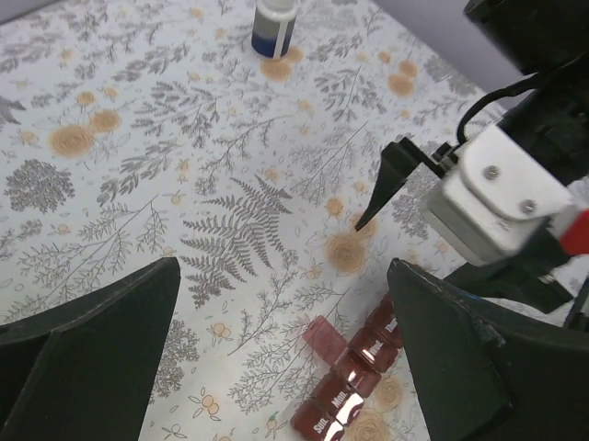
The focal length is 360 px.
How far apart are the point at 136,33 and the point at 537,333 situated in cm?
52.3

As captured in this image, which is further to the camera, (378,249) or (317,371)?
(378,249)

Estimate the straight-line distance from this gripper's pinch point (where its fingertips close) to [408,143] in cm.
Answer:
15.6

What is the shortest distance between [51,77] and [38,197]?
0.152 m

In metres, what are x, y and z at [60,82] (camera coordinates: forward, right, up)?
(0.402, -0.256, 0.160)

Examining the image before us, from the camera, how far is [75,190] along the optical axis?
356 mm

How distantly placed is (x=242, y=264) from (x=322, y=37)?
364 millimetres

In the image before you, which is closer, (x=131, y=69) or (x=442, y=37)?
(x=131, y=69)

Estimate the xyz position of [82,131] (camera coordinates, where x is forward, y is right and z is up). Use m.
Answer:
(0.384, -0.220, 0.099)

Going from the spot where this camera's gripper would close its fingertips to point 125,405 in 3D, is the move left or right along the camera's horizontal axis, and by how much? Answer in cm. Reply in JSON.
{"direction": "left", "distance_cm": 4.5}

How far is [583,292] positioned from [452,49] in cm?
40.1

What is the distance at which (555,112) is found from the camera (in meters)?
0.199

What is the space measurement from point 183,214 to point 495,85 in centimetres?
51.6

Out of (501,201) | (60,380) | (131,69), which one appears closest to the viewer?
(60,380)

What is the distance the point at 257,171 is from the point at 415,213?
0.194 metres

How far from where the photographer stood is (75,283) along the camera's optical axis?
322 mm

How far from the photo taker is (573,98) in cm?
19.4

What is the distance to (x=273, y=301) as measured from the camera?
0.353 metres

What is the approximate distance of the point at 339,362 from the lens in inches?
12.69

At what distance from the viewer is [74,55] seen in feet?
1.380

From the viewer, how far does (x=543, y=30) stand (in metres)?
0.181

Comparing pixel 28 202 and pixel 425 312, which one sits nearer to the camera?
pixel 425 312

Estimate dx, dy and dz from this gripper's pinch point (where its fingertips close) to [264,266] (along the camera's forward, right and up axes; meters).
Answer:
(0.216, -0.021, -0.025)

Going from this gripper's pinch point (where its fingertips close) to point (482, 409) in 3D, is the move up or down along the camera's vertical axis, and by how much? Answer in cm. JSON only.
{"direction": "down", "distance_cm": 2.3}

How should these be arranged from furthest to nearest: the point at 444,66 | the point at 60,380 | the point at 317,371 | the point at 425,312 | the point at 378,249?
1. the point at 444,66
2. the point at 378,249
3. the point at 317,371
4. the point at 425,312
5. the point at 60,380

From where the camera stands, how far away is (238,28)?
495 millimetres

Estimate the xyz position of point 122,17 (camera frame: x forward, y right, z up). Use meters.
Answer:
(0.459, -0.212, 0.265)
